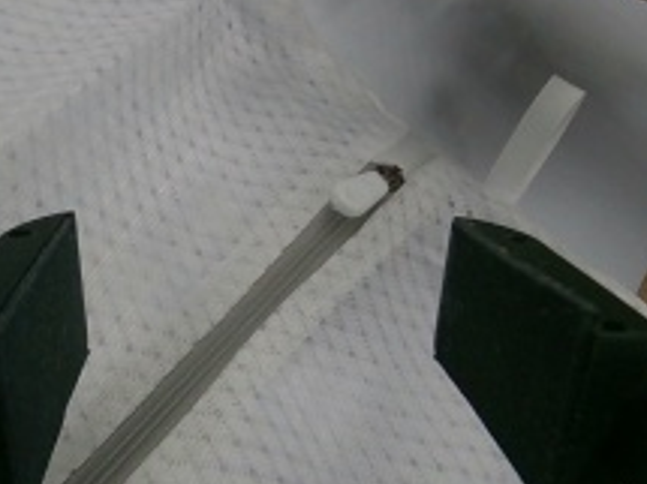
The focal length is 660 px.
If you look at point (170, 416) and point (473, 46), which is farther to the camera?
point (473, 46)

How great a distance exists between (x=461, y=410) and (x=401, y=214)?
0.058 metres

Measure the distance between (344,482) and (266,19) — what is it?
0.154 meters

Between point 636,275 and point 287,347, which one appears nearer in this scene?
point 287,347

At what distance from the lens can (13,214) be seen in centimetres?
16.0

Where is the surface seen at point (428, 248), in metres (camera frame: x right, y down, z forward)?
(0.030, 0.002, 0.202)

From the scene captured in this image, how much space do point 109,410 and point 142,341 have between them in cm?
2.0

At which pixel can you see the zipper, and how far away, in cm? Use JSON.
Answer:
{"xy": [185, 383], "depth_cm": 16.2}

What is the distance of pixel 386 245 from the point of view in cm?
19.4

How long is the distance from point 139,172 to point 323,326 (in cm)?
6.8

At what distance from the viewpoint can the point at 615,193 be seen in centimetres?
26.3

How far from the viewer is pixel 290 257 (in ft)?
0.616

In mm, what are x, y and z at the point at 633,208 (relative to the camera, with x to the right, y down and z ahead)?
(113, -12, 263)

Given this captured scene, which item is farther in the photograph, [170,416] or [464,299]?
[170,416]

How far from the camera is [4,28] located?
0.184 metres

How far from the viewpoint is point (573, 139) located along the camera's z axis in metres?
0.270

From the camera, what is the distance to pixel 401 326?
0.193 m

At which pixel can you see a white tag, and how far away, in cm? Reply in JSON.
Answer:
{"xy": [537, 136], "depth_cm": 20.6}

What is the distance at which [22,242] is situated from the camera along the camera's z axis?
0.093 metres

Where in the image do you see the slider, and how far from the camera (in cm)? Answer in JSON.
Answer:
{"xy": [359, 193], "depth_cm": 18.7}
